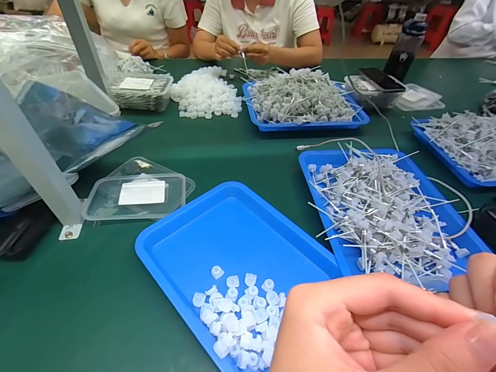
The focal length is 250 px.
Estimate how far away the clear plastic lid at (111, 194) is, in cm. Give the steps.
Opposite edges: (85, 201), (186, 196)
Real span ~ 19.5 cm
Span in pixels = sqrt((186 - 85)**2 + (201 - 196)**2) = 101 px
Distance from the camera = focal length * real span / span in pixels = 250 * 19.5 / 101 = 48.3 cm
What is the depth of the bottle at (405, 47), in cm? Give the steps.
Opposite edges: (422, 13), (393, 77)
Real span ~ 25.0 cm
Span in pixels = sqrt((422 - 393)**2 + (77 - 13)**2) = 70 px
Distance from the camera = focal length * real span / span in pixels = 250 * 25.0 / 70 = 89.3 cm
